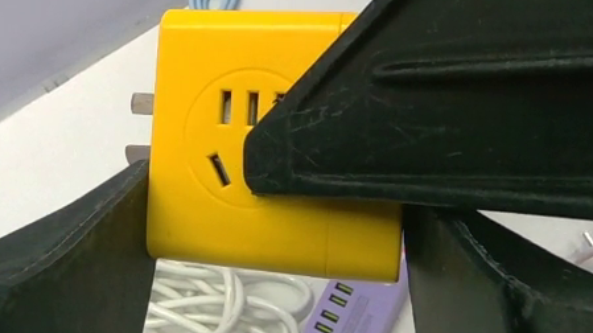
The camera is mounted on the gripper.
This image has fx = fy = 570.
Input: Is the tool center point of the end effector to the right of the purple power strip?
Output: no
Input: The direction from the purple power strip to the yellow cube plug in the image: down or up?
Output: up
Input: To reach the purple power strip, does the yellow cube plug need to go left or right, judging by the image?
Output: right
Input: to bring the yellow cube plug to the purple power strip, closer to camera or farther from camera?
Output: farther
